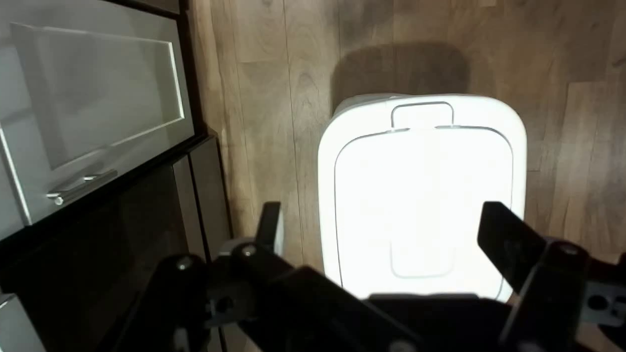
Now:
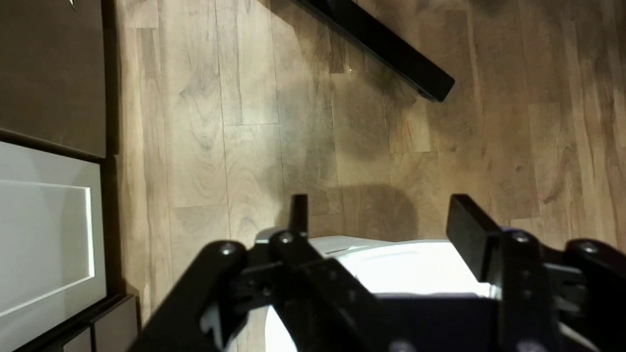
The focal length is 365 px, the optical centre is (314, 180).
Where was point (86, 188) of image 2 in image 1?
[169, 43]
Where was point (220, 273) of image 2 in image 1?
on the gripper
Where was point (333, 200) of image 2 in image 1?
[387, 57]
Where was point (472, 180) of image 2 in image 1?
[536, 39]
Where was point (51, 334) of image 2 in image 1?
[163, 156]
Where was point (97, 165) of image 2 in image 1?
[174, 21]
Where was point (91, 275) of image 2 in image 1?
[182, 117]
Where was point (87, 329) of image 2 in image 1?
[185, 156]
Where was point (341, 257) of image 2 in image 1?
[377, 105]
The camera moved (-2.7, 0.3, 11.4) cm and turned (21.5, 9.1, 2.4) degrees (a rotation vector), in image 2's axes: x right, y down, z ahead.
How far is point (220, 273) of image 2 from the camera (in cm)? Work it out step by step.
Match in image 1: it moves with the camera, so can't triangulate
Depth by eye ≈ 10.2 cm
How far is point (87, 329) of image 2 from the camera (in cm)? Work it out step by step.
Match in image 1: (185, 156)
Lens distortion: small
Corrected for the turn = (185, 156) rotated by (-21.5, -9.1, -2.4) degrees = (108, 308)
Shift in x = 108 − 87 = 21 px
Pixels from centre = 108 − 314 = -206 px
Depth = (focal length × move right − pixels from centre × move ahead) / shift = (365 × (-2.7) − (-206) × 11.4) / 21 = (-985.5 − (-2348.4)) / 21 = 1362.9 / 21 = 64.9 cm
